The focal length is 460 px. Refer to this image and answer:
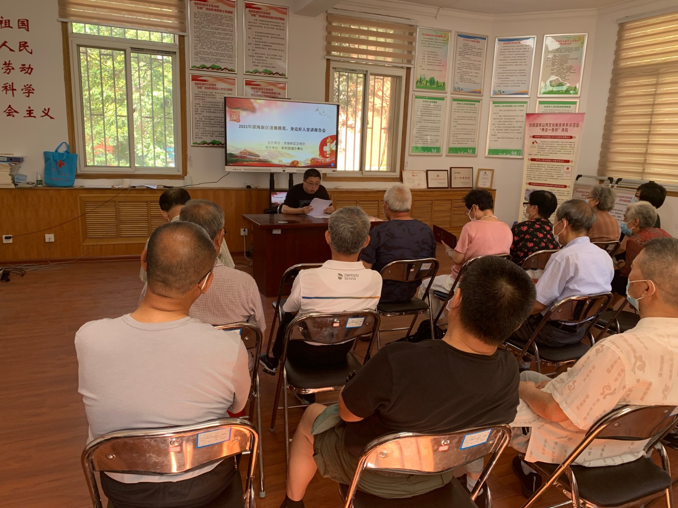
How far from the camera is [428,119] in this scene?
7086 mm

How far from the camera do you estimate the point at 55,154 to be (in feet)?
16.8

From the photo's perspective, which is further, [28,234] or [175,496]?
[28,234]

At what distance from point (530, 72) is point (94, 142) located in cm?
620

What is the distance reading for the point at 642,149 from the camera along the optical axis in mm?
6156

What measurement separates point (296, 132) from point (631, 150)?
4.53 m

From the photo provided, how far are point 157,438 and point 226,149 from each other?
500 cm

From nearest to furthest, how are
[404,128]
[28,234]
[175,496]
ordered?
[175,496], [28,234], [404,128]

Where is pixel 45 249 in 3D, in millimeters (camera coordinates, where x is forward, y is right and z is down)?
(5254, -3340, -55)

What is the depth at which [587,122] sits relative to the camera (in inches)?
268

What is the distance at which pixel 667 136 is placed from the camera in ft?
19.3

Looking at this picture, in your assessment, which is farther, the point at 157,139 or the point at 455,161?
the point at 455,161

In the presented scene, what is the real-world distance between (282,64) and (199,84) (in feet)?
3.60

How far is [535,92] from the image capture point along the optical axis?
709 cm

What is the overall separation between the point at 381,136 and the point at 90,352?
640cm

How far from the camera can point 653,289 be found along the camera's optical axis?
4.88 ft

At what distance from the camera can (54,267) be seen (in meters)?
5.13

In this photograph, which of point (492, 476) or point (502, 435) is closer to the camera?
point (502, 435)

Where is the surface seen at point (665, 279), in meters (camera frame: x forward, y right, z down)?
(1.47, 1.04, 0.08)

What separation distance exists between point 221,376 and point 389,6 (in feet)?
21.6

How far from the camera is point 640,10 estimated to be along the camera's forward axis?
6.04 meters

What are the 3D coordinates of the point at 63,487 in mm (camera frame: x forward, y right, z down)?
(1906, -1135, 965)

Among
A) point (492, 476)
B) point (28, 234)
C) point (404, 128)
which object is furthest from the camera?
point (404, 128)
